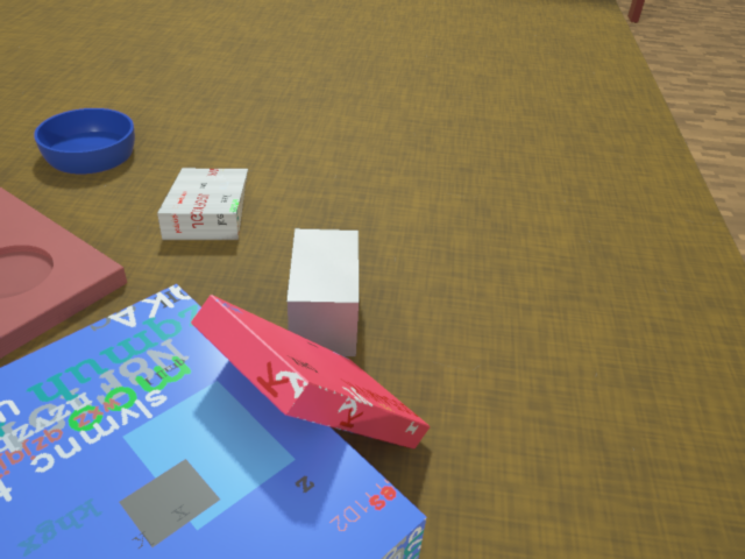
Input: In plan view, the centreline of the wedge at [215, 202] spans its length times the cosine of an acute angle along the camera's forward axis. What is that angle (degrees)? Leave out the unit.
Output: 7
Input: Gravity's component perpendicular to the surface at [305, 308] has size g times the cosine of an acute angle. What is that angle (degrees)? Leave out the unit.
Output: 90
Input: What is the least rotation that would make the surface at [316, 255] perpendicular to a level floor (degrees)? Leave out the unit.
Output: 90
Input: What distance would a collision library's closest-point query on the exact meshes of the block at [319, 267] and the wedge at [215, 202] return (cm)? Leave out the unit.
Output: 5
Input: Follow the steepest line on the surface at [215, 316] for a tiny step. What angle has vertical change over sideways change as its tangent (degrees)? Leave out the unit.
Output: 40
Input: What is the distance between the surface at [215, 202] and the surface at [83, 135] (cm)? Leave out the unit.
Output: 14
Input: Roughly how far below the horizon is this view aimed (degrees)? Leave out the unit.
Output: 40
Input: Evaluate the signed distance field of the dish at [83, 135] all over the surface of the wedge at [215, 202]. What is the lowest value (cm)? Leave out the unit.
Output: 4
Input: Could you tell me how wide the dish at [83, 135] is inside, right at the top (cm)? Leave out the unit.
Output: 6
